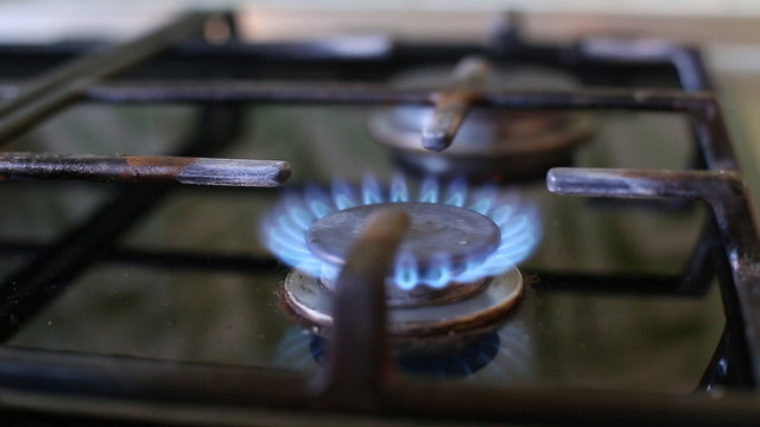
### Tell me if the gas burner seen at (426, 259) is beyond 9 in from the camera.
Yes

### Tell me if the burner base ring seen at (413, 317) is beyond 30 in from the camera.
No

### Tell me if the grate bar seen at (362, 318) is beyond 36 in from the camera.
No

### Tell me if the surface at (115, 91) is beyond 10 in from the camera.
Yes

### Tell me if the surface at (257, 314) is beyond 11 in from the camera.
Yes

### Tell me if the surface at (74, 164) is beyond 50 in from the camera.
No

